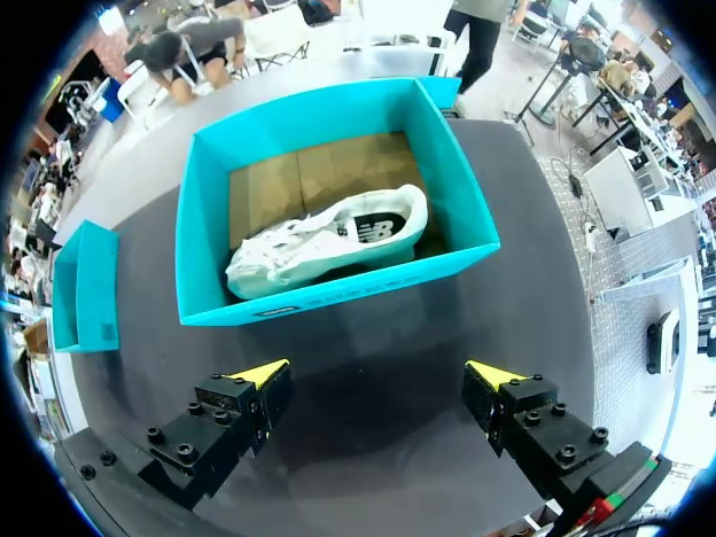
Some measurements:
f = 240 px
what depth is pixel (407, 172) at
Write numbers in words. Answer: Forty centimetres
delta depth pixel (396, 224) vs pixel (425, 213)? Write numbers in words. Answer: Six centimetres
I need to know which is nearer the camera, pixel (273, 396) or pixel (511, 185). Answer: Pixel (273, 396)
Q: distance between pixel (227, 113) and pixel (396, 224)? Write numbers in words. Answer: One hundred eighty-one centimetres
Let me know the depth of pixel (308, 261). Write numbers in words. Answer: Twenty-six centimetres
